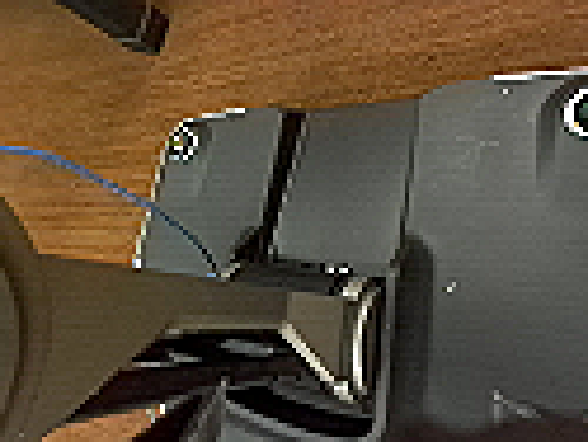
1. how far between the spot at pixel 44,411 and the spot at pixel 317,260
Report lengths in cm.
Approximately 40.4 centimeters
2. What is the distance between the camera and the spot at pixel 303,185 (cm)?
Approximately 59.8 centimeters
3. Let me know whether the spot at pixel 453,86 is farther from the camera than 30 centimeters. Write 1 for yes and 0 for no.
1
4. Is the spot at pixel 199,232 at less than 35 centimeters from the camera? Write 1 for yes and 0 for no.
0
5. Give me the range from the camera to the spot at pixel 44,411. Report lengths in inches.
Approximately 6.4 inches
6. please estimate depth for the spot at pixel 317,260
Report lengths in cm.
Approximately 54.6 centimeters
